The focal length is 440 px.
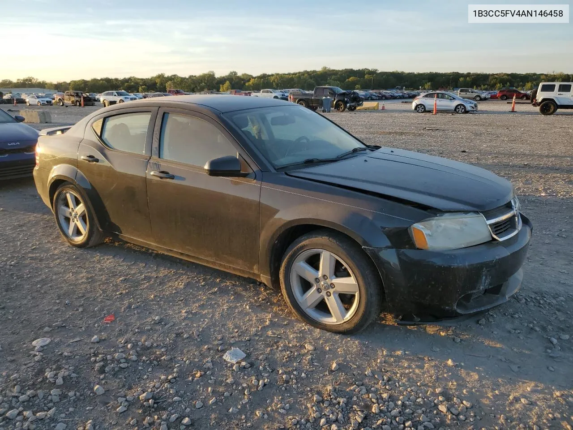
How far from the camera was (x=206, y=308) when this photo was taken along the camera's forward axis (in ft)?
11.9

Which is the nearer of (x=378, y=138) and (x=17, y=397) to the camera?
(x=17, y=397)

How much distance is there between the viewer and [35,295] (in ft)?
12.7

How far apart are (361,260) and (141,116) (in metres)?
2.58

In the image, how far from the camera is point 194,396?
8.51 ft

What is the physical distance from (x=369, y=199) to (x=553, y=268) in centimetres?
239

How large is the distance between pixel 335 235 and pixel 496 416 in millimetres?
1417

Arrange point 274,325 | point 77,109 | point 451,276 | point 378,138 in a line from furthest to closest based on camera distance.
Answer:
point 77,109 > point 378,138 > point 274,325 > point 451,276

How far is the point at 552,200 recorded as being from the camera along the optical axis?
6430mm

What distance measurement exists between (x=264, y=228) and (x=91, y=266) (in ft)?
7.22

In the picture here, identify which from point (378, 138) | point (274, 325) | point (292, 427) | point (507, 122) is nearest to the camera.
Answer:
point (292, 427)

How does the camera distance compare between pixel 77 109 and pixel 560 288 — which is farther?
pixel 77 109

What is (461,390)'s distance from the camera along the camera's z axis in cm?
261

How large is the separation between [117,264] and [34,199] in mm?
3596

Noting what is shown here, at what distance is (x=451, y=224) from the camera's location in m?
2.85

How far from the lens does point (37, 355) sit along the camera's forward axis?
118 inches

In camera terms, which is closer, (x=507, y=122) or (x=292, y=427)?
(x=292, y=427)

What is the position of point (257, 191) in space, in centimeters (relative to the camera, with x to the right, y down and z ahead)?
(-22, -18, 335)

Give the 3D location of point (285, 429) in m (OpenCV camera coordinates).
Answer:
(0.00, 1.15, 2.34)

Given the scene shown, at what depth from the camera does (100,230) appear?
4.60m

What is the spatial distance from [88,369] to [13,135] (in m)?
6.66

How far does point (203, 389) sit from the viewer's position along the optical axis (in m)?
2.65

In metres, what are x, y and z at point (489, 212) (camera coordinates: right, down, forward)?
(1.40, -0.02, 3.01)
